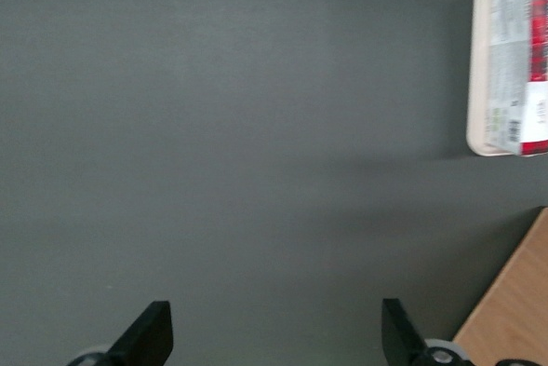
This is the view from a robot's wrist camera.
**Vertically, in the gripper's view, how far is the box at (530,61) from the jaws' center line? Give it in centimetres.**
Up: 15.4 cm.

**Along the tool's pointing axis, how far past the tip is the box at (530,61)? Give it in centimetres.**
About 28.4 cm.

**The box at (530,61) — left of the gripper or not?**
Nope.

